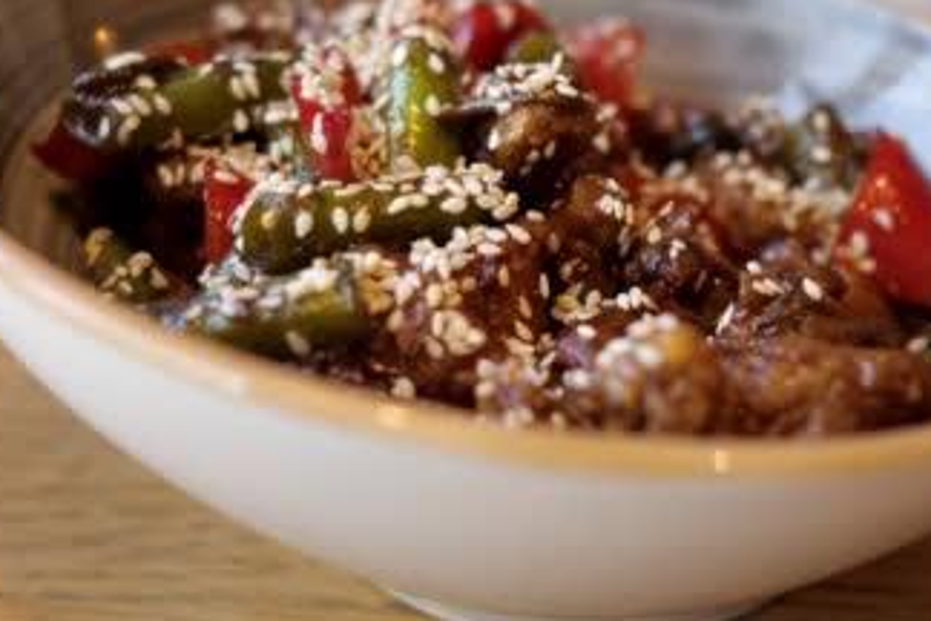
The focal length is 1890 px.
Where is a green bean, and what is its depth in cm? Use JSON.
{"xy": [363, 214], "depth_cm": 29.1}
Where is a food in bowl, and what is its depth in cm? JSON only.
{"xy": [518, 222], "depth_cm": 30.1}
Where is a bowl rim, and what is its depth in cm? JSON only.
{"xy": [466, 426], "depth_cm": 22.3}
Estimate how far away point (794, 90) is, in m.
0.383
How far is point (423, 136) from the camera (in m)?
0.312
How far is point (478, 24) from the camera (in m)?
0.357
